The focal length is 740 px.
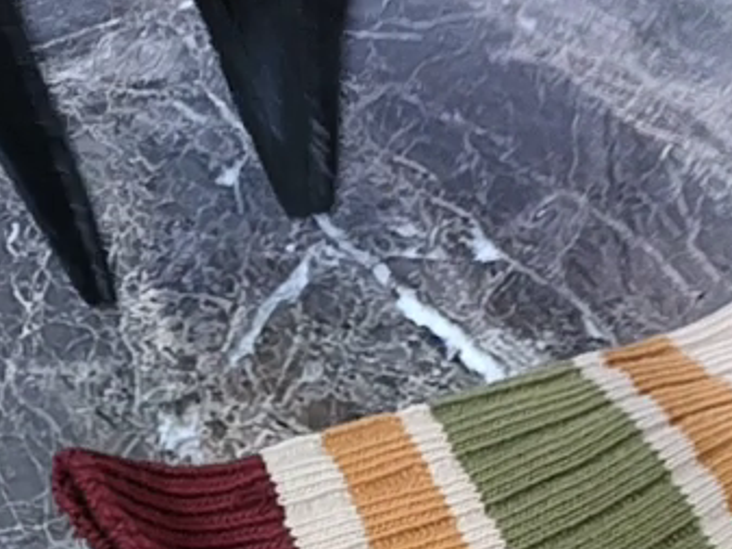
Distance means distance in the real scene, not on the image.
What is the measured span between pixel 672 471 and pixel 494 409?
0.035 metres

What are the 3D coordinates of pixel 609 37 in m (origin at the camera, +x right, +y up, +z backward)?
(0.088, 0.083, -0.249)

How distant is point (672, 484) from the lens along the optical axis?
0.120m

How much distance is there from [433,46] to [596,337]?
0.422 feet

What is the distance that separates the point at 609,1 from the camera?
27.0 centimetres

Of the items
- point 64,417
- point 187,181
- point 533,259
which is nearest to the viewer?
point 64,417

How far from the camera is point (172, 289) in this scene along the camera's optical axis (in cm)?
16.8

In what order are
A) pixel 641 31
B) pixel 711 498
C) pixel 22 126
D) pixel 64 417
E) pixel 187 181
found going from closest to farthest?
1. pixel 22 126
2. pixel 711 498
3. pixel 64 417
4. pixel 187 181
5. pixel 641 31

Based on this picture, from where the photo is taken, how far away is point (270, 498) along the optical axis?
0.396 feet

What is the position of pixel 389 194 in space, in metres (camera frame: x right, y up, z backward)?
(0.006, 0.020, -0.189)

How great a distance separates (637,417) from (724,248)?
0.219ft

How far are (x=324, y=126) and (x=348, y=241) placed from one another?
0.184 feet

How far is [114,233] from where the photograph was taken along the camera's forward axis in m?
0.183

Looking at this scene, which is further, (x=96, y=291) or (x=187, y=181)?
(x=187, y=181)

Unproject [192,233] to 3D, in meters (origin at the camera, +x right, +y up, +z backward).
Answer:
(-0.043, 0.010, -0.181)

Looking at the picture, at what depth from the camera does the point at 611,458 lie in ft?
0.407

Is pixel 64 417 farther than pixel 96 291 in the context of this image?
Yes

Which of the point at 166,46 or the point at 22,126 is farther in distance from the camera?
the point at 166,46

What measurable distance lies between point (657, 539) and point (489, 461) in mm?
32

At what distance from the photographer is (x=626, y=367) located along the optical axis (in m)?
0.139

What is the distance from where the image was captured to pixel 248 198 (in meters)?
0.190

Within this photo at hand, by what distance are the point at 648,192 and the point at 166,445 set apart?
0.136 m

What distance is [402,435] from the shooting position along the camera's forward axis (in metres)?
0.130
